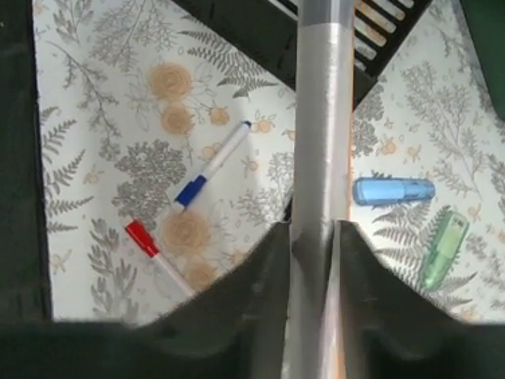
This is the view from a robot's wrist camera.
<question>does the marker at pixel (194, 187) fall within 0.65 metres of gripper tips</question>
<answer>yes</answer>
